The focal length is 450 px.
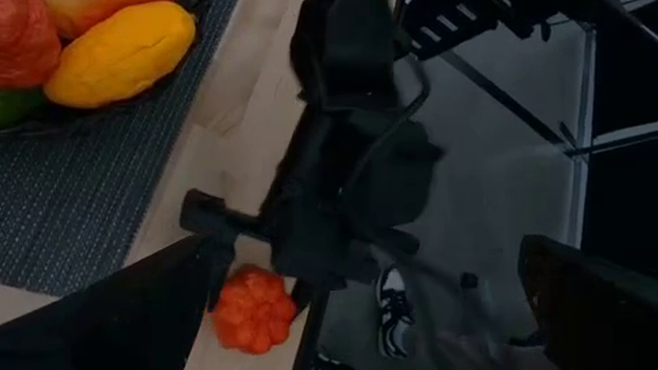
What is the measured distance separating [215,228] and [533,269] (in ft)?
0.96

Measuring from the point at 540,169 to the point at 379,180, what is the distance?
222.0cm

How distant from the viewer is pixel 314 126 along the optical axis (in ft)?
1.12

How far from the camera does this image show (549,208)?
7.382 ft

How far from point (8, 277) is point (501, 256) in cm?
196.0

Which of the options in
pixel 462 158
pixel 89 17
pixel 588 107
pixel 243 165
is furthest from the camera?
pixel 588 107

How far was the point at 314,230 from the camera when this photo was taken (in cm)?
34.1

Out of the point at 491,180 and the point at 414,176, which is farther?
the point at 491,180

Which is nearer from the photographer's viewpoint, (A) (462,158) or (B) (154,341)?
(B) (154,341)

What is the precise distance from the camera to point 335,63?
1.076 ft

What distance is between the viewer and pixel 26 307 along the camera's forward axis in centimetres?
36.8

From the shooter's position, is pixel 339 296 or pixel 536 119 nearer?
pixel 339 296

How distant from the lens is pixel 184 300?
9.0 centimetres

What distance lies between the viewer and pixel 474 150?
201.7 centimetres

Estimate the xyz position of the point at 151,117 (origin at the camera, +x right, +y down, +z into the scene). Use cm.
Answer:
(-17.8, -6.8, 44.5)

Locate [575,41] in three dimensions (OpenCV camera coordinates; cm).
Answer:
(150.4, -87.5, 267.5)

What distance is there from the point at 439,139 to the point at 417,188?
163.2 centimetres

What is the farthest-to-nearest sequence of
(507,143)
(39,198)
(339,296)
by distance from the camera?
1. (507,143)
2. (339,296)
3. (39,198)

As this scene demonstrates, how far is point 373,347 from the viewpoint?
1566 mm

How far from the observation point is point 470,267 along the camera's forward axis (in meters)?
1.89

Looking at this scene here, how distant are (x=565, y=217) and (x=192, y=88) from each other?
2321mm

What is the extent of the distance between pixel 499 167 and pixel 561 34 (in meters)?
1.11

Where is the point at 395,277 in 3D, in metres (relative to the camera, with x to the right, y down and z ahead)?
(0.249, 0.345, 1.659)
